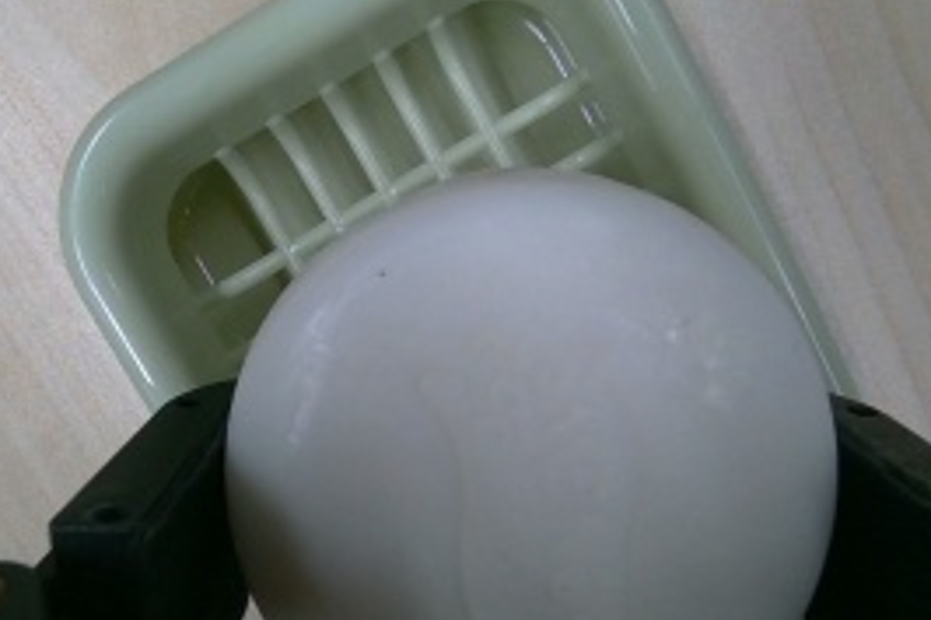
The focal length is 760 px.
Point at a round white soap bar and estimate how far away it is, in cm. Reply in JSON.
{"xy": [533, 443], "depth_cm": 7.0}
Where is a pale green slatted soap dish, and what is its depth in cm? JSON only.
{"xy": [439, 64], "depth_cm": 10.9}
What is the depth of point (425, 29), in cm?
10.4
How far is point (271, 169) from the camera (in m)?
0.113
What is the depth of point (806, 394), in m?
0.075
